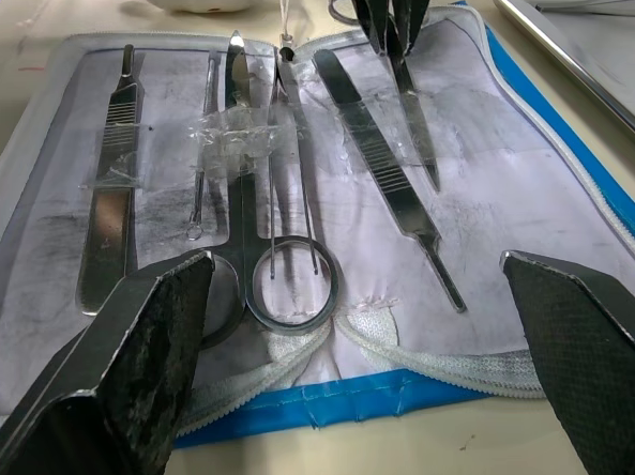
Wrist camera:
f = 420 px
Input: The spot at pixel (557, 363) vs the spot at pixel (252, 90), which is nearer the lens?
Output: spot at pixel (557, 363)
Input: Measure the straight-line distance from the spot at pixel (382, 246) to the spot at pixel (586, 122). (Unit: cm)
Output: 10.3
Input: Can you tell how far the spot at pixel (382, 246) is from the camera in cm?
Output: 11.2
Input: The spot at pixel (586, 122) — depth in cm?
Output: 15.4
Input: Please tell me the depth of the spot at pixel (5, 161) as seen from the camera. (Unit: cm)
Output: 13.8
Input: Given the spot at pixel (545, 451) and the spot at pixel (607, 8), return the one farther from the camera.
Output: spot at pixel (607, 8)
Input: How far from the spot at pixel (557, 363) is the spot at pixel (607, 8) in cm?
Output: 23.8
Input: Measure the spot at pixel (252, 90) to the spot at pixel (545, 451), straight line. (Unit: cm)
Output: 14.8
